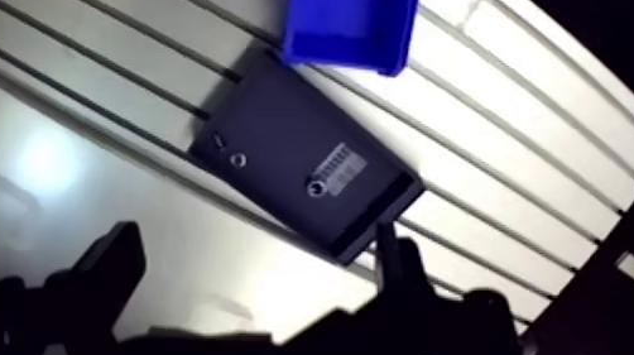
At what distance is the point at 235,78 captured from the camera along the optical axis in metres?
0.468

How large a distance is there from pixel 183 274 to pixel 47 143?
8.60 inches

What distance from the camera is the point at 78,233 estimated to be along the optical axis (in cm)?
52.1

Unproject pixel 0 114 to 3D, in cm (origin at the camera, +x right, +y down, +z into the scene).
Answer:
(-35.8, -7.0, 45.8)

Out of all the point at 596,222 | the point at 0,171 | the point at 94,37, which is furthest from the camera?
the point at 596,222

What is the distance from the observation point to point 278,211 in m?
0.509

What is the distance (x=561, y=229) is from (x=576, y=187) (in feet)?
0.190

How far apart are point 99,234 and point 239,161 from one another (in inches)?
7.97

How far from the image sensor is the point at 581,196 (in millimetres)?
521

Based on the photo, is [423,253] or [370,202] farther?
[423,253]

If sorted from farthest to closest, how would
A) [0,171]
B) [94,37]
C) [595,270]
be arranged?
[595,270]
[0,171]
[94,37]

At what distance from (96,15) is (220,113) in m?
0.166

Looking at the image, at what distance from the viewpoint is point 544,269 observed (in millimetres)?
565

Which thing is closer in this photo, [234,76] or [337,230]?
[234,76]

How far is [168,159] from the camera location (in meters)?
0.499

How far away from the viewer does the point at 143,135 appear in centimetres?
48.9

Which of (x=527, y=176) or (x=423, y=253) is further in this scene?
(x=423, y=253)

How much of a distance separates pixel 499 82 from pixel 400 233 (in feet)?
0.647

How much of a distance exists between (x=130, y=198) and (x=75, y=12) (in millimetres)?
209

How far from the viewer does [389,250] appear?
0.466ft

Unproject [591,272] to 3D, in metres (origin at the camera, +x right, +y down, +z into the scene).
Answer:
(1.141, 0.398, 1.759)

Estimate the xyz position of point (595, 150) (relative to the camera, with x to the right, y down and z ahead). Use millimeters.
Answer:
(323, -31, 496)

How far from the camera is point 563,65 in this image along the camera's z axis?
45.5 cm
